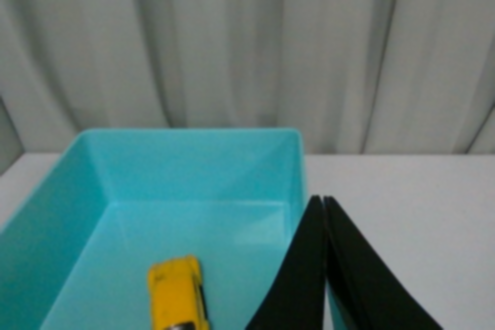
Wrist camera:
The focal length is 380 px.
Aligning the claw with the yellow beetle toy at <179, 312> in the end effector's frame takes 90 mm to the left and 212 mm down.
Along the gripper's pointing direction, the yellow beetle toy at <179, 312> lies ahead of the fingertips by 104 mm.
